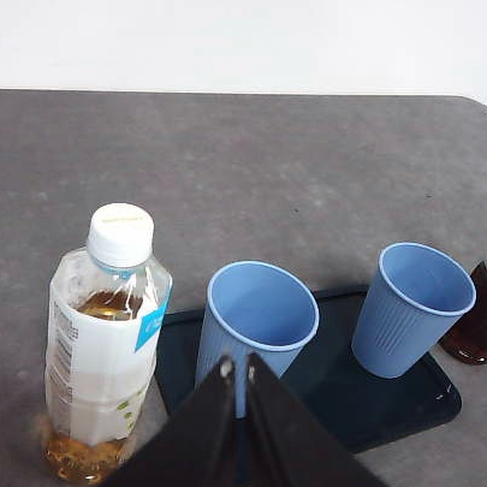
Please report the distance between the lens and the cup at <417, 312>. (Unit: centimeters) 44.0 centimeters, roughly.
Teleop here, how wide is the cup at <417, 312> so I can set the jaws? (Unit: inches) I'd put it at 2.9 inches.
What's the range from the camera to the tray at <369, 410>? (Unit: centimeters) That's 48.1 centimeters.
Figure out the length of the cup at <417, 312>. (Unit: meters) Probably 0.124 meters.
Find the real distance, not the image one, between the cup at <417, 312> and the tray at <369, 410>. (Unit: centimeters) Best guess: 10.5 centimeters.
